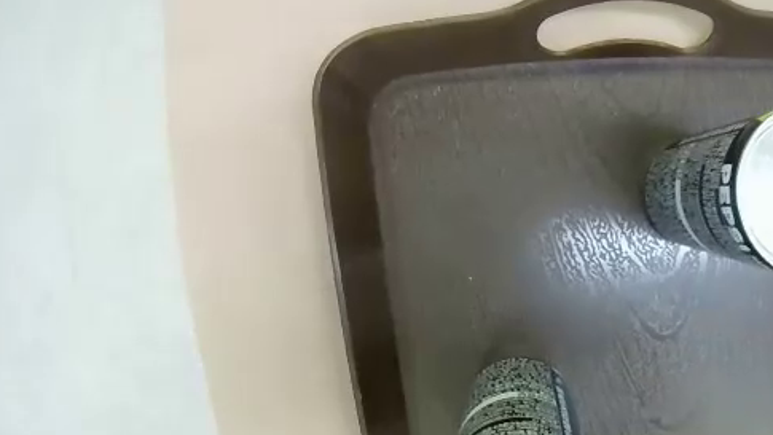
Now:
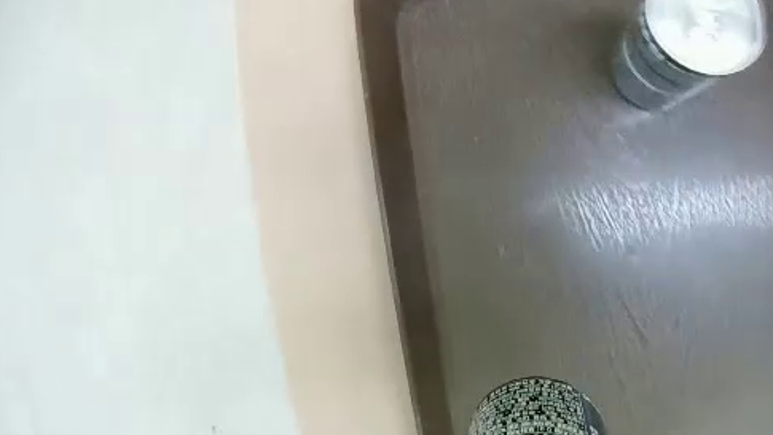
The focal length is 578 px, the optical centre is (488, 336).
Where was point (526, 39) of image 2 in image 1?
[537, 147]
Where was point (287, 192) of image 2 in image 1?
[237, 328]
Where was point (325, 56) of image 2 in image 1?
[278, 159]
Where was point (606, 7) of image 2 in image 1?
[639, 106]
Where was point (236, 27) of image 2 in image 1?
[168, 113]
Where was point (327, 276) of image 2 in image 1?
[290, 429]
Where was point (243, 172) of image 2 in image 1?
[183, 300]
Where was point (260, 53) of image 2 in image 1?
[197, 150]
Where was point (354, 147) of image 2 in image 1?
[317, 279]
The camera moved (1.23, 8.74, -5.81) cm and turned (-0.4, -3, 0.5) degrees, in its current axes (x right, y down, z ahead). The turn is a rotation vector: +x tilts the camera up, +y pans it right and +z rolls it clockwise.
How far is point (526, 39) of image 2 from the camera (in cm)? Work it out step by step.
Match in image 1: (537, 147)
Lens distortion: too large to triangulate
Depth by eye ≈ 31.1 cm
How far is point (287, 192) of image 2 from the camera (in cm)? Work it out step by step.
Match in image 1: (237, 328)
Lens distortion: too large to triangulate
Depth by eye ≈ 34.6 cm
